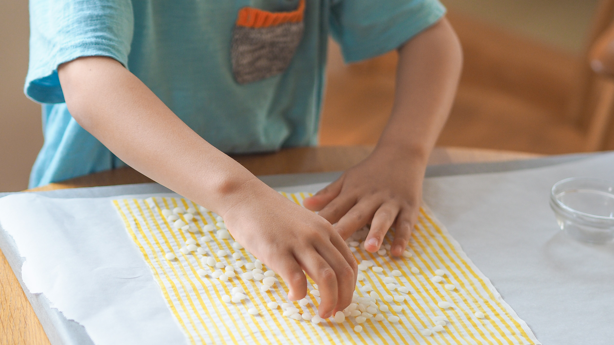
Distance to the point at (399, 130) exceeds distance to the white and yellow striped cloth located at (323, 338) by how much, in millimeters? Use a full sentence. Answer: The additional distance from the camera to the point at (399, 130), beyond the white and yellow striped cloth located at (323, 338), is 218 millimetres.
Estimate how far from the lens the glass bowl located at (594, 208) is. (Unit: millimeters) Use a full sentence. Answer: Relative to the camera, the glass bowl located at (594, 208) sits at a depth of 789 millimetres.
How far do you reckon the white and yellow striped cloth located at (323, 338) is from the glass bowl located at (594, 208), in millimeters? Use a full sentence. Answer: The white and yellow striped cloth located at (323, 338) and the glass bowl located at (594, 208) sit about 310 millimetres from each other.
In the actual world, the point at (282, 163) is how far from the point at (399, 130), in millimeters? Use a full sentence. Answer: From the point at (282, 163) to the point at (399, 130) it is 113 millimetres.
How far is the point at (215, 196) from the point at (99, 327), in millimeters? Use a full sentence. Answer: The vector from the point at (215, 196) to the point at (99, 327) has a length of 122 millimetres.
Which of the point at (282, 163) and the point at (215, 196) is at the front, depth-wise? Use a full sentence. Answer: When the point at (282, 163) and the point at (215, 196) are compared by distance to the camera, the closer is the point at (215, 196).
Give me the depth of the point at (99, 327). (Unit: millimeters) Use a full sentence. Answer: Looking through the camera, the point at (99, 327) is about 584 millimetres away.
